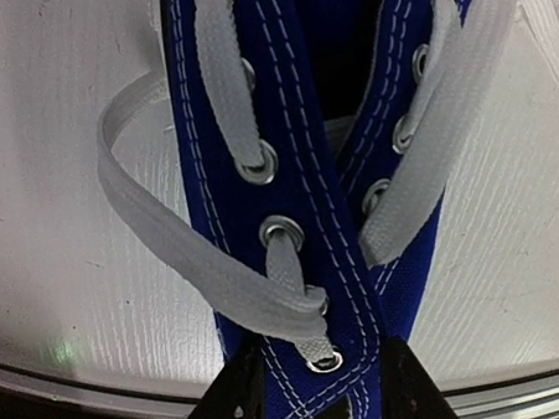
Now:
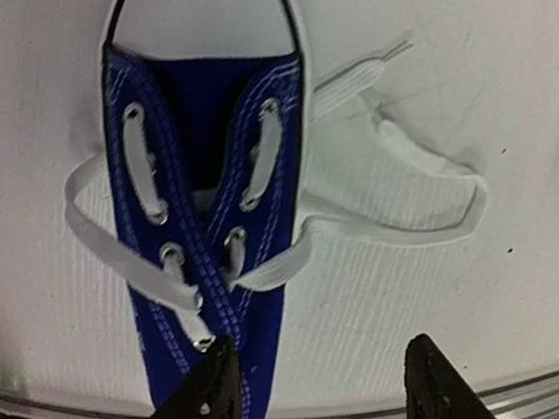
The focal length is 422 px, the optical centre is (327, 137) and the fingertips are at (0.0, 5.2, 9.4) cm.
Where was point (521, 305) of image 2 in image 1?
out of view
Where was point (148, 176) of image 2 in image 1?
[240, 100]
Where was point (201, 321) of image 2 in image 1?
[326, 339]
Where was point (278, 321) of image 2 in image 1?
[416, 306]
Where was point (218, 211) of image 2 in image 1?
[356, 153]
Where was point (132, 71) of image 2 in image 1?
out of view
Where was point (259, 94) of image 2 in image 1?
out of view
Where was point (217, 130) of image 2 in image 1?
[361, 19]
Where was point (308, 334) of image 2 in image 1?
[431, 303]
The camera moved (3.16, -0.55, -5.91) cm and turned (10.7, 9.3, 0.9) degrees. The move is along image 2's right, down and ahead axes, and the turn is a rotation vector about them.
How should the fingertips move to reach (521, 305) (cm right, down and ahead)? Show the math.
Match in image 1: out of view, so can't triangulate
Depth by eye: about 28.8 cm
Right of the camera: about 15.1 cm
Down from the camera: about 13.1 cm
From the fingertips = (right, down, depth) - fingertips = (15.1, 13.1, 28.8) - (0.0, 5.2, 9.4) = (15.1, 7.9, 19.4) cm
Between the fingers? no
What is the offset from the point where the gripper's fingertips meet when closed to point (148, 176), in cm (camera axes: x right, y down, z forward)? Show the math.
Match in image 1: (240, 100)
Lens distortion: too large to triangulate
Depth by eye: about 13.1 cm
Right of the camera: about -5.9 cm
Down from the camera: about 1.3 cm
From the fingertips = (right, down, depth) - fingertips = (-5.9, 1.3, 13.1) - (0.0, 5.2, 9.4) = (-5.9, -3.9, 3.7) cm
Between the fingers? no
